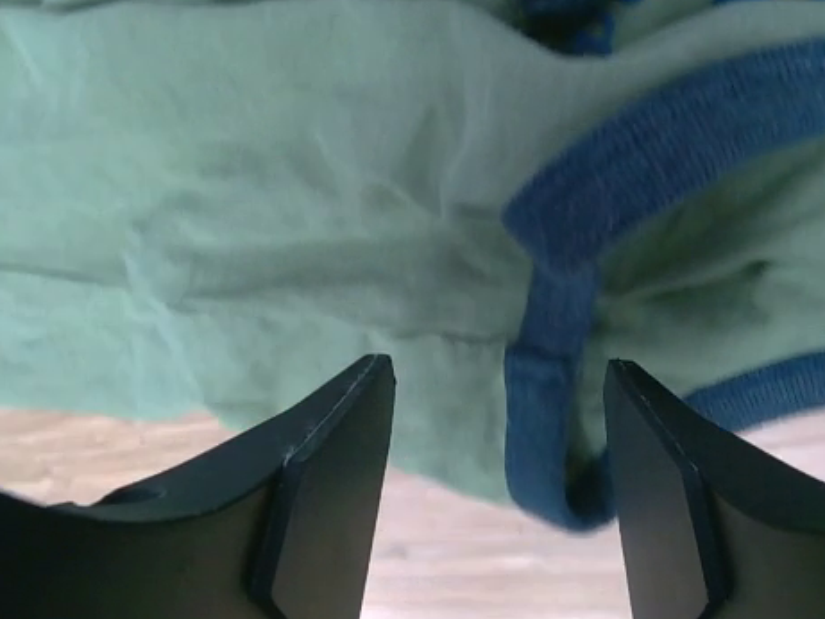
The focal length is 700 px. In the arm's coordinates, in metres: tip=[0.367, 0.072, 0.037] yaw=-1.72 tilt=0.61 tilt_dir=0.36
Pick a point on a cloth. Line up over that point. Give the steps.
Cloth: pixel (212, 188)
Going straight down, the gripper lands at: (508, 354)
Gap right in the image ≈ -0.081 m
Gap up in the image ≈ 0.031 m
Image right, in the arm's axes = (cos(yaw), sin(yaw)) = (cos(-1.72), sin(-1.72)) = (-0.149, -0.989)
Image up, in the arm's axes = (-sin(yaw), cos(yaw)) = (0.989, -0.149)
Move = gap right × image right + gap up × image up = -0.081 × (-0.149, -0.989) + 0.031 × (0.989, -0.149) = (0.043, 0.075) m
Goal = tip + move = (0.367, 0.072) + (0.043, 0.075) = (0.410, 0.147) m
Distance to move = √(0.043² + 0.075²) = 0.086 m
Lined up before the move (within 0.02 m)? 0.086 ≥ 0.02, so no
